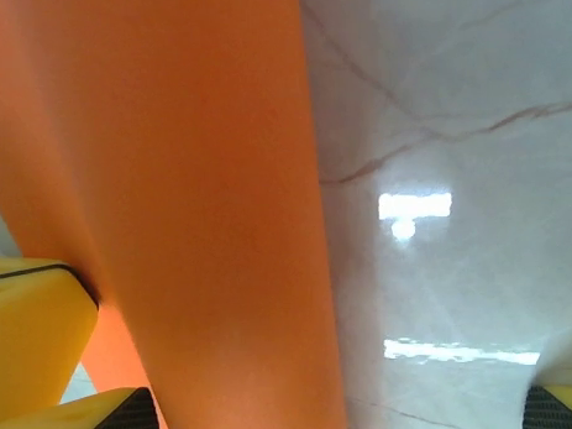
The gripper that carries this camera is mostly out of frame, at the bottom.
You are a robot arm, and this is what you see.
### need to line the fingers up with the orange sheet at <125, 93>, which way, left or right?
For the orange sheet at <125, 93>, it's left.

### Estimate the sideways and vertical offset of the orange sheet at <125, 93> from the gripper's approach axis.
It's 3.2 cm to the left and 5.9 cm up in the gripper's frame.

